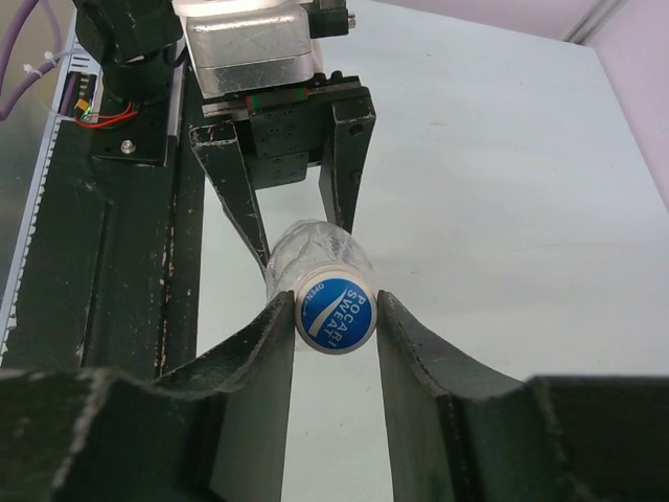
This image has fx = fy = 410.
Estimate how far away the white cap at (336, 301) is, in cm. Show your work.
Physical span ≈ 3.1 cm
Edge pixels: (336, 264), (336, 354)
Apparent span = 354 - 264 = 90 px
Depth = focal length × physical span / apparent span = 410 × 3.1 / 90 = 14.1 cm
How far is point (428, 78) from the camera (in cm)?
62.0
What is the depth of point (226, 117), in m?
0.198
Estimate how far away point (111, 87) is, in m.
0.435
